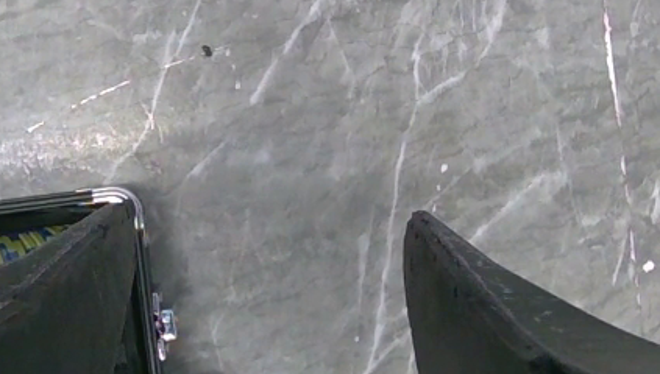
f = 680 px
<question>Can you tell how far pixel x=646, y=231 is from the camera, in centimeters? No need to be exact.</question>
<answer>37 cm</answer>
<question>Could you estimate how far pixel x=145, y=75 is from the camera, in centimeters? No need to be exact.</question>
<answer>31 cm</answer>
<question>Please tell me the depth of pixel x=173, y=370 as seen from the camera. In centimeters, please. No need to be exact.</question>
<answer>32 cm</answer>
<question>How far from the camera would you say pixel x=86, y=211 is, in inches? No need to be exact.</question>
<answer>11 in</answer>
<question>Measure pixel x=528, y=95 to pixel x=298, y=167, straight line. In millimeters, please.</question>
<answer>126 mm</answer>
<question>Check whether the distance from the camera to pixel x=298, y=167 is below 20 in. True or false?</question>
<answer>true</answer>
